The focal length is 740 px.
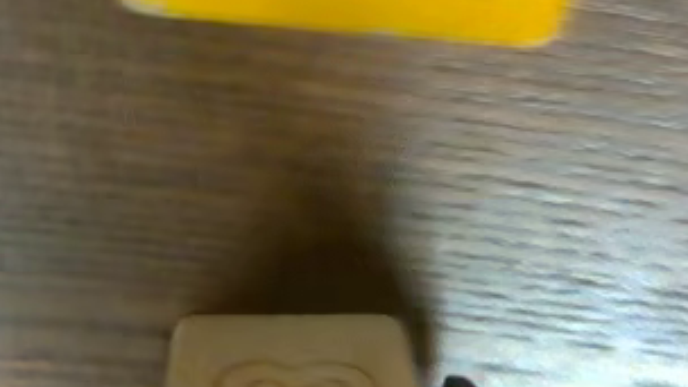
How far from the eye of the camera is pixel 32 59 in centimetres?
8.1

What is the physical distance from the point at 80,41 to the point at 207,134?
0.018m

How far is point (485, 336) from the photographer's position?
0.103 meters

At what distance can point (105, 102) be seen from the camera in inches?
3.30

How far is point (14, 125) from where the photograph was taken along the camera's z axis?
8.4cm

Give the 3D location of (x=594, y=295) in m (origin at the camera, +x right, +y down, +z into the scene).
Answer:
(0.033, 0.013, 0.101)

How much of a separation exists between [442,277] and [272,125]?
31mm

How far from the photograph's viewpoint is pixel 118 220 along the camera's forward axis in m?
0.090

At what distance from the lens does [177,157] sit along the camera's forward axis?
8.8 cm

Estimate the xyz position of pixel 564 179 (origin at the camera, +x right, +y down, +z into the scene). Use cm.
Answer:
(2.7, -0.2, 9.3)

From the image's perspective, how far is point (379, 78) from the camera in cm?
8.6

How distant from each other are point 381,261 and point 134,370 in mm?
38

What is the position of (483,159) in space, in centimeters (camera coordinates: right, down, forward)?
(1.7, -0.4, 9.1)

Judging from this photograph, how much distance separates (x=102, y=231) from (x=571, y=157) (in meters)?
0.059

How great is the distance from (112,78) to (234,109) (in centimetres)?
1.5

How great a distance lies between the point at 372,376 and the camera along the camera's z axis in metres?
0.085

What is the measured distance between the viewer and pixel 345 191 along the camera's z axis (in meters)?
0.091
